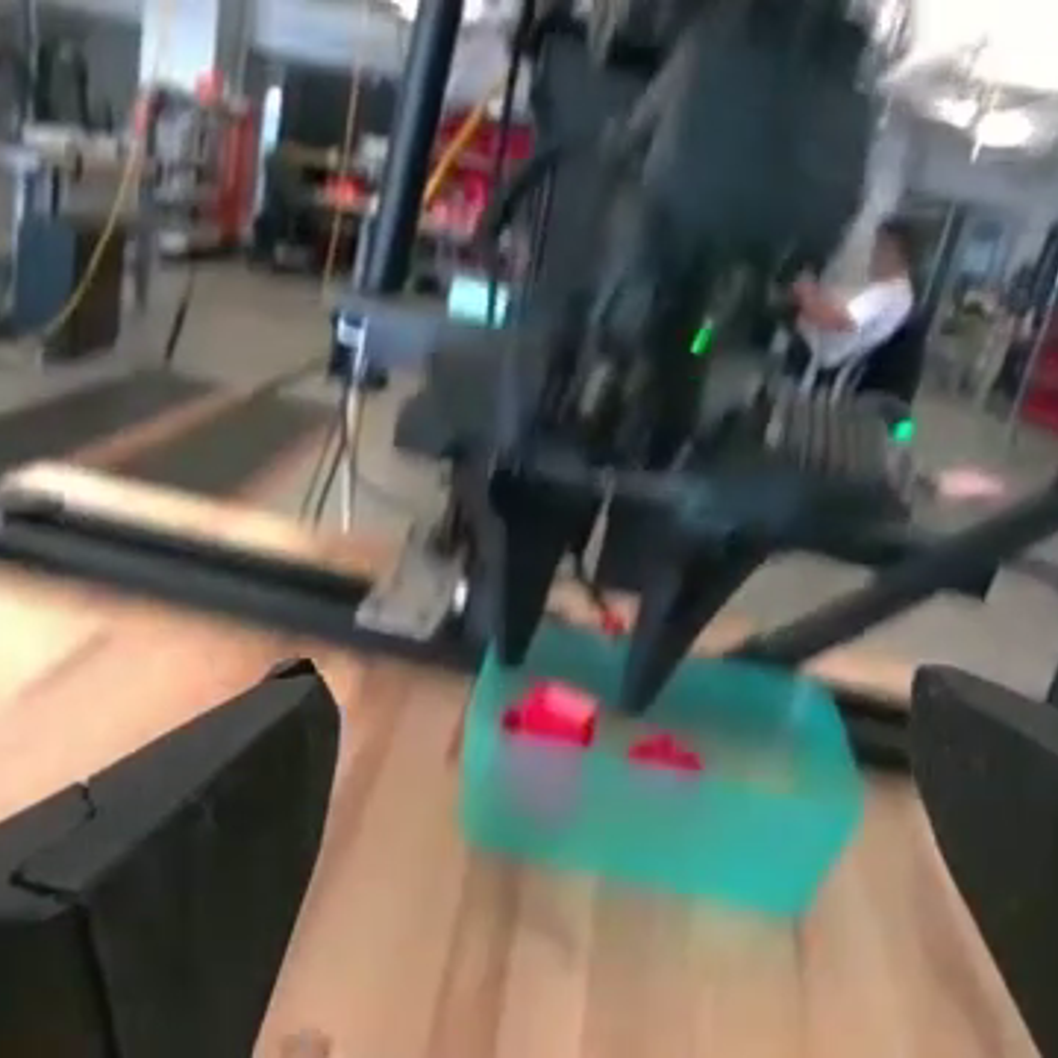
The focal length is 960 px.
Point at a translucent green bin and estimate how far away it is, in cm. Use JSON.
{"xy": [727, 836], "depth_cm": 42.8}
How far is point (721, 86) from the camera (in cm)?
24.8
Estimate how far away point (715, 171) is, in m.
0.252
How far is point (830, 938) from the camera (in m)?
0.430
